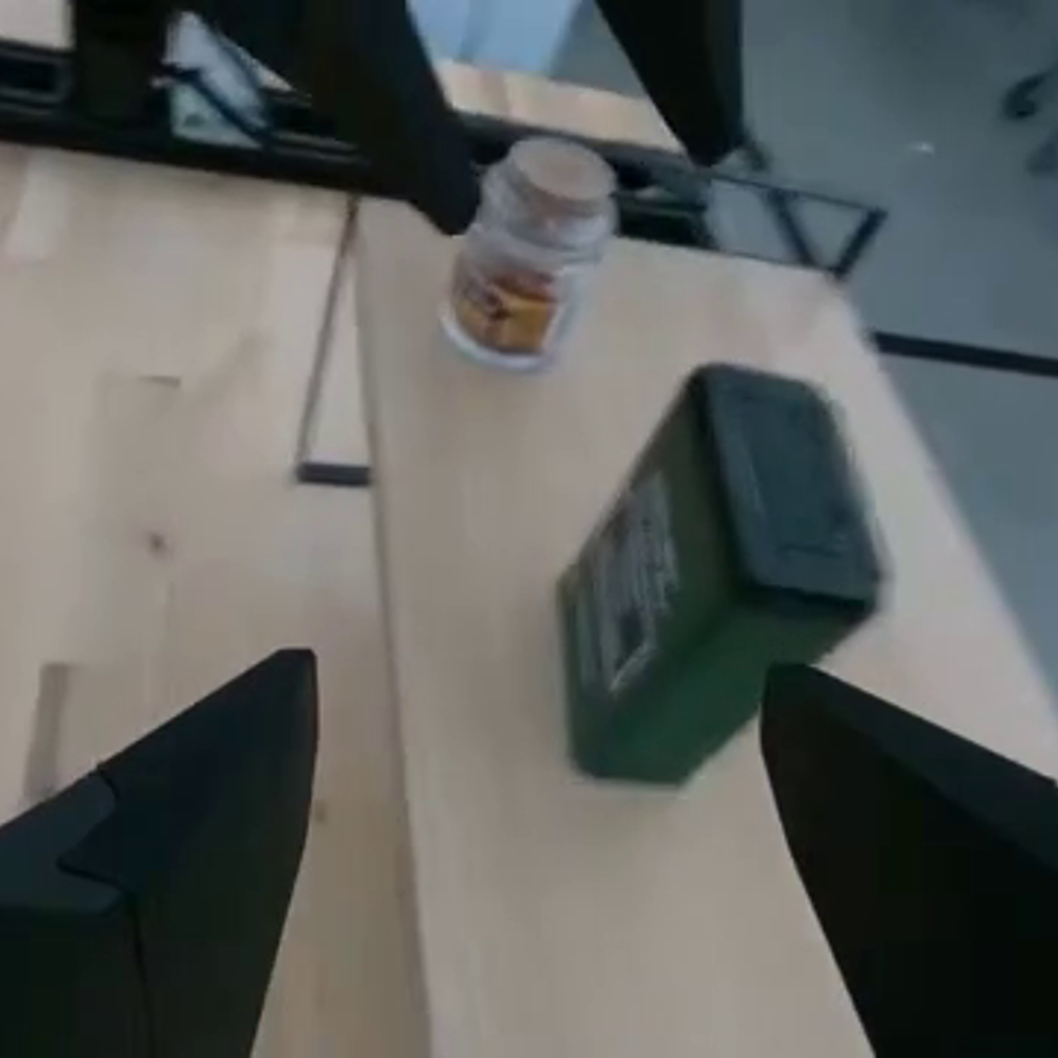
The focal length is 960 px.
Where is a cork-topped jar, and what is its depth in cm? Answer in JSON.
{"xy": [542, 233], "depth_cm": 26.9}
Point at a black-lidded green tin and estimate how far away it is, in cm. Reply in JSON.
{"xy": [718, 586], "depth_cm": 17.0}
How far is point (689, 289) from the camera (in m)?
0.36
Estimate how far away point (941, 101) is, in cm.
288.2
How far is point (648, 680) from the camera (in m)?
0.20
